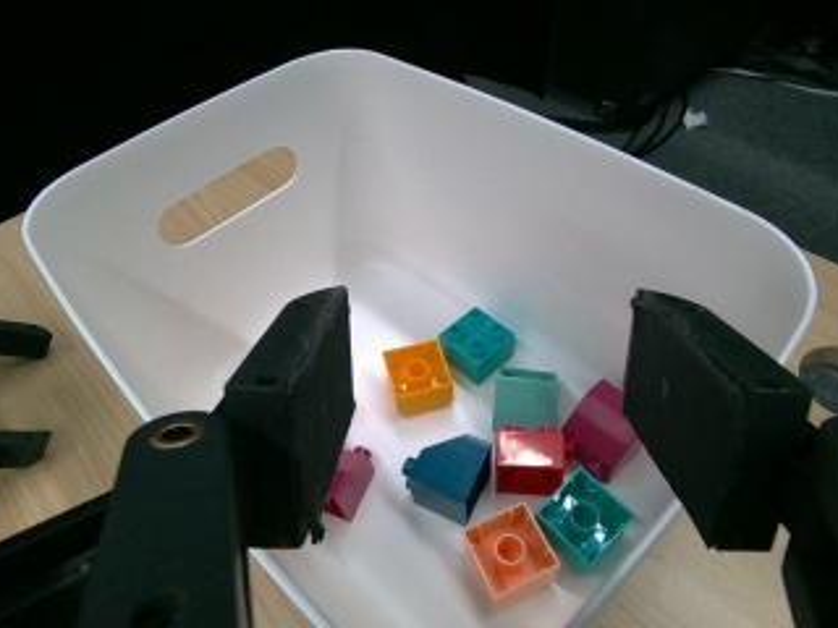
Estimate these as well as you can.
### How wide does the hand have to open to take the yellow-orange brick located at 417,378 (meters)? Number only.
0.033

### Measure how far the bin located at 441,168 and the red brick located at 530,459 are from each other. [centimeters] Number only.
15.5

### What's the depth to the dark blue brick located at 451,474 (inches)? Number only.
10.1

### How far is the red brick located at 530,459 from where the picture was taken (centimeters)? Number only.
25.8

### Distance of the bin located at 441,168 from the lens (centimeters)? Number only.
30.2

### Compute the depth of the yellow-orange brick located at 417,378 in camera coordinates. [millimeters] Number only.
303

